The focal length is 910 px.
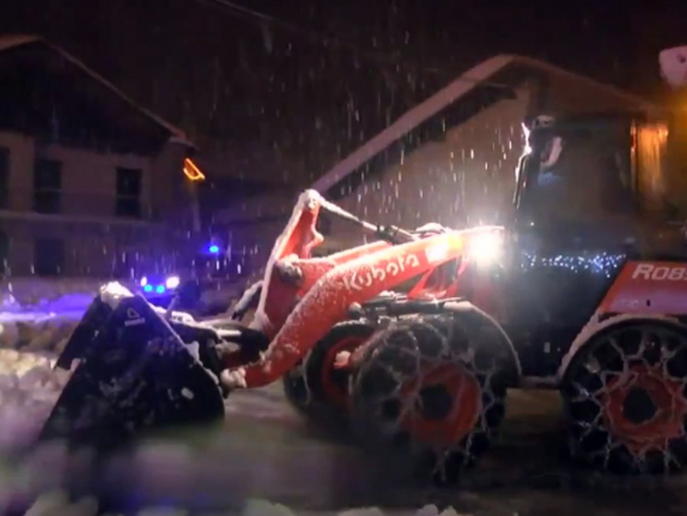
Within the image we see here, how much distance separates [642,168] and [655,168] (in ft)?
0.37

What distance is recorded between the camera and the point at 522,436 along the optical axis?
25.6 ft

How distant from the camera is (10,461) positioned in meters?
6.40

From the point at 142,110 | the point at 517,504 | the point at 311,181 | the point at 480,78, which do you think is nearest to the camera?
the point at 517,504

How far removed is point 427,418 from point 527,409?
10.5ft

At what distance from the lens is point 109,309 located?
21.9ft

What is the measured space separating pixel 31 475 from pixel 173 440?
3.04 ft

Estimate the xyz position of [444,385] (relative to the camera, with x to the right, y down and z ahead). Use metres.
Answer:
(0.70, 0.88, 6.27)

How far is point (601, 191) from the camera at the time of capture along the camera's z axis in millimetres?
6395

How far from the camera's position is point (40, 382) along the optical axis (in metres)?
9.75

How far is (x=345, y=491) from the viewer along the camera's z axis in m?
5.98

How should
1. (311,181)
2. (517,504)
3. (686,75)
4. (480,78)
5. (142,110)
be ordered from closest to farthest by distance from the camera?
1. (517,504)
2. (686,75)
3. (480,78)
4. (311,181)
5. (142,110)

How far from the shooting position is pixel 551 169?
6.50m

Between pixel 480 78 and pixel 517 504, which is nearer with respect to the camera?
pixel 517 504

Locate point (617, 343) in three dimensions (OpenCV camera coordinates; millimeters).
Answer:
(1917, 597, 6274)

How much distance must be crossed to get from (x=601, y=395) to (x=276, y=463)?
241cm

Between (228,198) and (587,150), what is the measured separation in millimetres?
30654

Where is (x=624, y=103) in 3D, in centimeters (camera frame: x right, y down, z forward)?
(511, -280, 1627)

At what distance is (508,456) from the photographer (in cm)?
704

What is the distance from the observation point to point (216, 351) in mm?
6804

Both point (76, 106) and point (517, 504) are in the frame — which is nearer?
point (517, 504)

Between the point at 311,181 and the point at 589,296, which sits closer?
the point at 589,296

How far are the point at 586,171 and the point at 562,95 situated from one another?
13.0m
